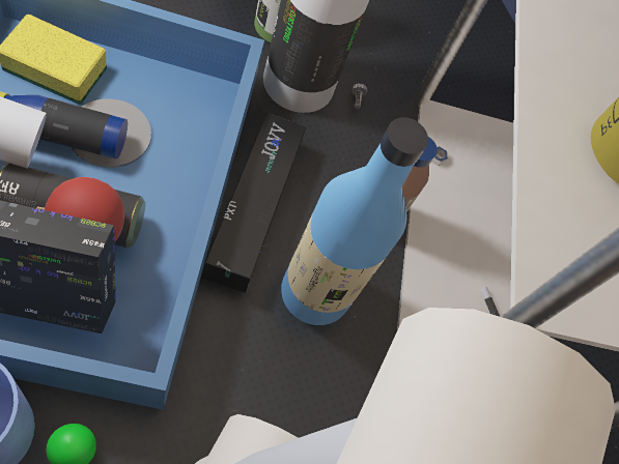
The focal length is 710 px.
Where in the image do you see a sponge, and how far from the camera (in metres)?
(52, 59), 0.769 metres

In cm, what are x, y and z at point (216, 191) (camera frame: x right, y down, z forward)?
(-9.1, -4.0, 69.7)

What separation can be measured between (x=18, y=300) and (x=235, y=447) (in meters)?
0.26

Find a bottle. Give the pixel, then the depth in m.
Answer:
(353, 229), 0.561 m

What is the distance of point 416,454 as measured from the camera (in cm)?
22.2

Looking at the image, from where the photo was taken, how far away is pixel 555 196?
51.9cm

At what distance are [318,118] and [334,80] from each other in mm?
56

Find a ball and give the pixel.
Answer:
(71, 447)

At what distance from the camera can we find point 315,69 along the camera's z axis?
780 millimetres

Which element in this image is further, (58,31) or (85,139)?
(58,31)

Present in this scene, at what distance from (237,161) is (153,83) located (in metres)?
0.13

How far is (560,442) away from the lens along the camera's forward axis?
0.23 meters

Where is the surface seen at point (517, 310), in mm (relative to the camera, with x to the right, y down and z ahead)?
(132, 50, 442)

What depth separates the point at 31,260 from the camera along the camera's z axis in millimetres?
588

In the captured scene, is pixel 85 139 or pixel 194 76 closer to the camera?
pixel 85 139

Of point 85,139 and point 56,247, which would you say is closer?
point 56,247

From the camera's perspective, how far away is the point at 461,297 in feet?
2.56

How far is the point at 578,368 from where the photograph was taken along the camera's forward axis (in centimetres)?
23.7

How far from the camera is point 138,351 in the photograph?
687mm

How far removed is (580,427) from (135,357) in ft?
1.71
